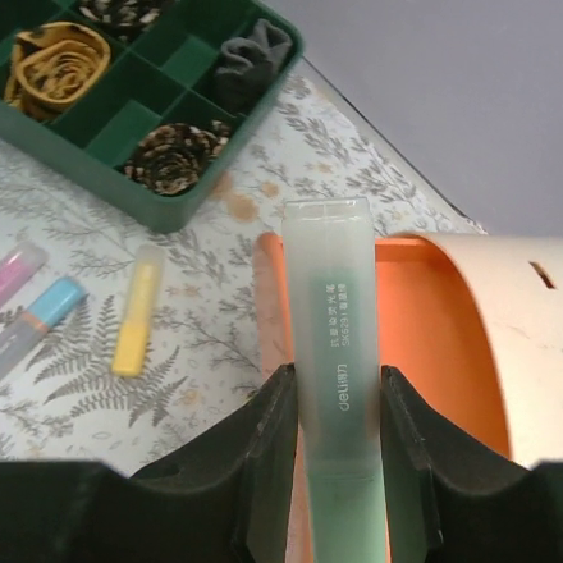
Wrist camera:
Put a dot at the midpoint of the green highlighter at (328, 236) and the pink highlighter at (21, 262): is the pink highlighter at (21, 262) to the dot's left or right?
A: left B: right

A

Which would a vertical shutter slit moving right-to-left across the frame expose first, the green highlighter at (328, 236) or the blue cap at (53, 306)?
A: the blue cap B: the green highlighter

B

